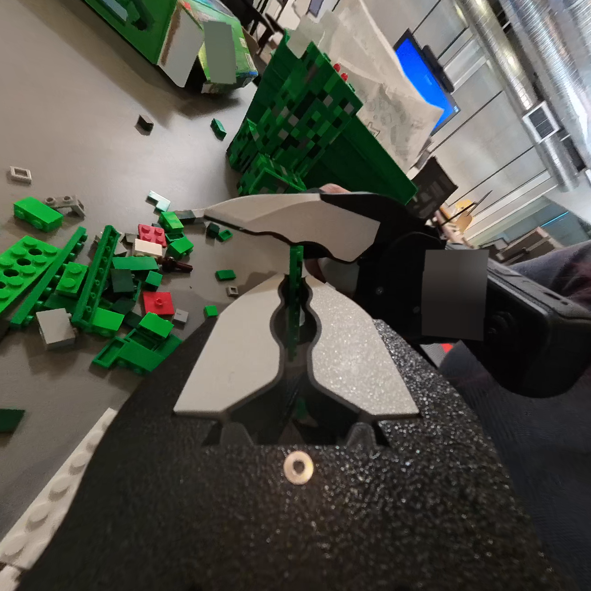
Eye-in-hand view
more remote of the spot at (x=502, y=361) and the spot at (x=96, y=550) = The spot at (x=502, y=361).
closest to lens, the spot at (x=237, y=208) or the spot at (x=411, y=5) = The spot at (x=237, y=208).
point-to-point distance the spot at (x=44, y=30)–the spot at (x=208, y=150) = 151 mm.
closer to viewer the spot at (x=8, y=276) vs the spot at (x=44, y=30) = The spot at (x=8, y=276).
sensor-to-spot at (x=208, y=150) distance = 290 mm.
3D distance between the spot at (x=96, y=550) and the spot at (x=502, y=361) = 147 mm.
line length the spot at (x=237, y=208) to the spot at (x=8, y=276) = 108 mm.
